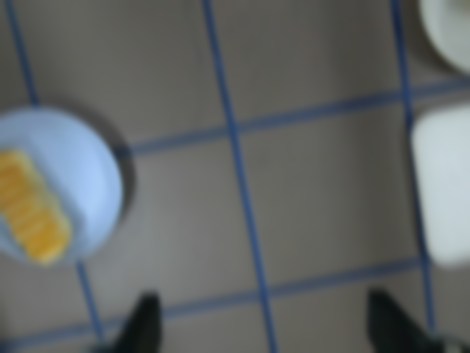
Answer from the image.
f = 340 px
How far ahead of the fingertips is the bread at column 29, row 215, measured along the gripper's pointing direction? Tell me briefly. Something like 10.2 in.
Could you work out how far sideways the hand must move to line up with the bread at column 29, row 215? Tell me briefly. I'd say 10.5 in left.
